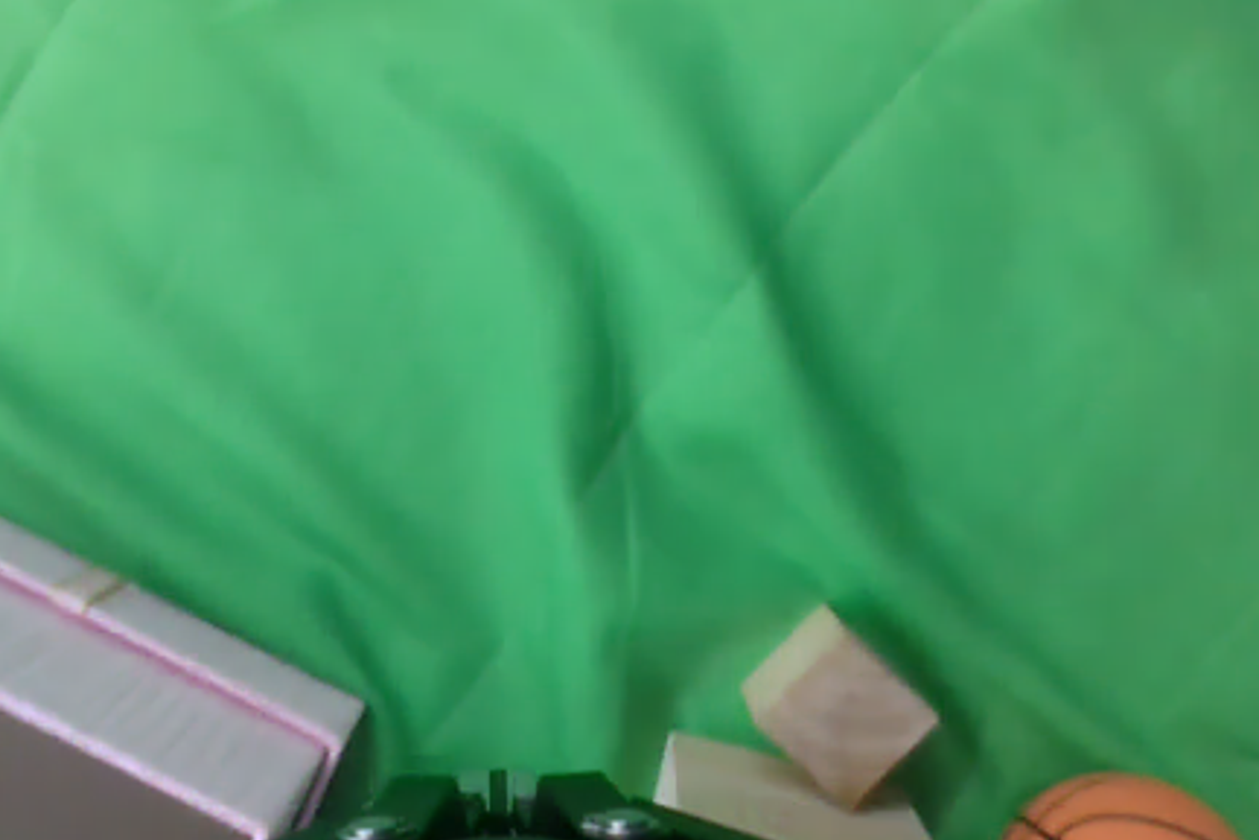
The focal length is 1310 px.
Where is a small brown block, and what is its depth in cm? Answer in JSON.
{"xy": [846, 718], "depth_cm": 30.8}
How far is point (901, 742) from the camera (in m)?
0.307
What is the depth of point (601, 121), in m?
0.323
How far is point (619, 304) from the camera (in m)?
0.327
